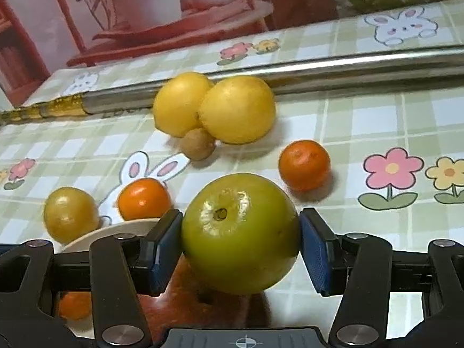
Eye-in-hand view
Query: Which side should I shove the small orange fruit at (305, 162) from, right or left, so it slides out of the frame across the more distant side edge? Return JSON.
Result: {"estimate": "right"}
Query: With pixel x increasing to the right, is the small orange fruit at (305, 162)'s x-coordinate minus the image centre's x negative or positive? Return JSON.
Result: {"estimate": "positive"}
